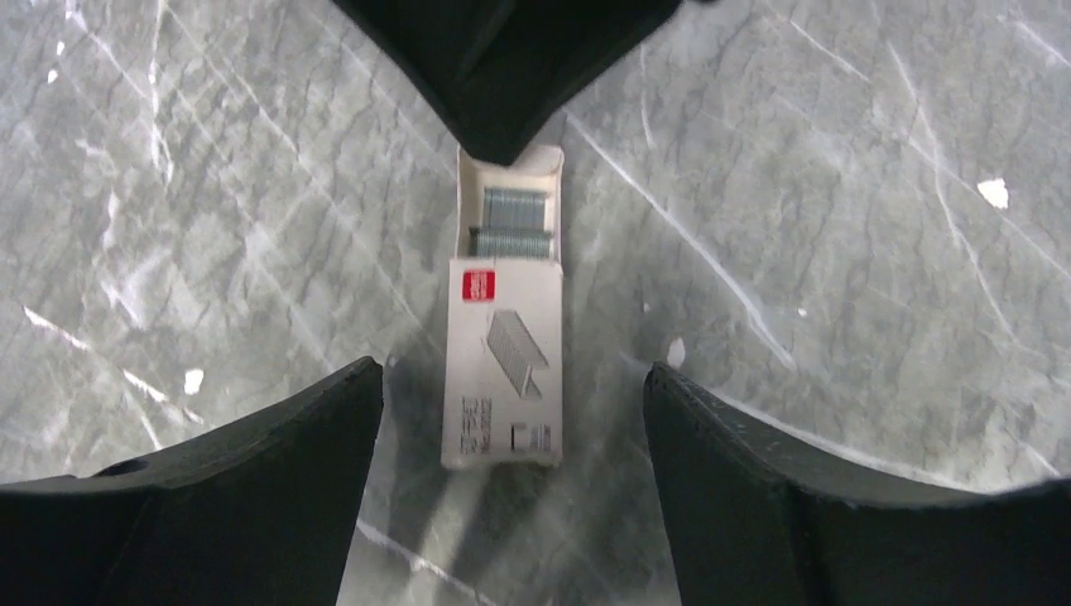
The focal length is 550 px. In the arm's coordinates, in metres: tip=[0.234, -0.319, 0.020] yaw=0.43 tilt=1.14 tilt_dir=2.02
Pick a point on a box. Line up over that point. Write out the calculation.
Box: at (503, 325)
Going straight down, the gripper lands at: (511, 370)
Gap right in the image ≈ -0.002 m
Gap up in the image ≈ 0.011 m
Image right, in the arm's axes = (cos(yaw), sin(yaw)) = (cos(0.43), sin(0.43)) = (0.909, 0.417)
Image up, in the arm's axes = (-sin(yaw), cos(yaw)) = (-0.417, 0.909)
Move = gap right × image right + gap up × image up = -0.002 × (0.909, 0.417) + 0.011 × (-0.417, 0.909) = (-0.006, 0.009) m
New position = tip + move = (0.234, -0.319) + (-0.006, 0.009) = (0.228, -0.310) m
Length of the move = √((-0.006)² + 0.009²) = 0.011 m
Lined up to begin with (within 0.02 m)? 0.011 < 0.02, so yes
